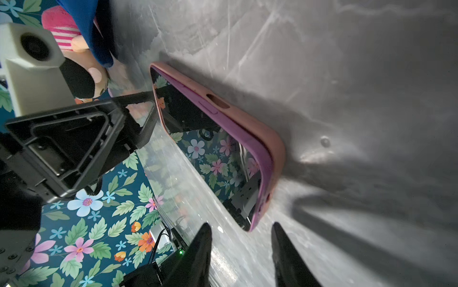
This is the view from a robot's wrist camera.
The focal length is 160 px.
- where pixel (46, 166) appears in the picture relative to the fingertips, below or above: above
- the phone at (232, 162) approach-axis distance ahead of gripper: 3.3 centimeters
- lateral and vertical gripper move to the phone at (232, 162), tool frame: 0.3 centimeters left, 2.3 centimeters up
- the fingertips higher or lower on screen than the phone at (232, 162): lower
